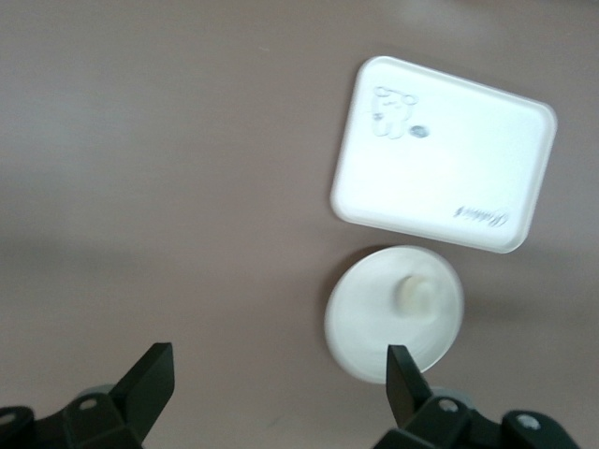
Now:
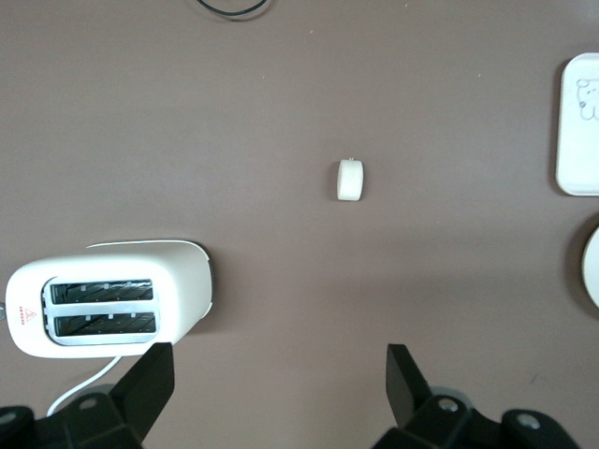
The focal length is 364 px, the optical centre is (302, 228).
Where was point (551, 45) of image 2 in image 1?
[355, 36]
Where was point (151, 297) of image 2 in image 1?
out of view
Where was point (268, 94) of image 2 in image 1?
out of view
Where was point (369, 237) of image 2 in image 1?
[81, 228]
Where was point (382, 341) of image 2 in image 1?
[84, 364]
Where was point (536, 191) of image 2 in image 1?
[309, 208]
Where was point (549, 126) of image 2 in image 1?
[337, 134]
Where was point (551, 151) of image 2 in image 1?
[334, 163]
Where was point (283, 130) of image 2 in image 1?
out of view
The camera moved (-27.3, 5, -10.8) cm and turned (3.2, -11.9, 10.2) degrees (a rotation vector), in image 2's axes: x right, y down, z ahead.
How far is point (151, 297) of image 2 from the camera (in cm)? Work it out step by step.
Match in image 1: out of view, so can't triangulate
Depth ≈ 47.0 cm
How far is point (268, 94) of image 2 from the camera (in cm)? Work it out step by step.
Match in image 1: out of view, so can't triangulate
Depth ≈ 57.3 cm
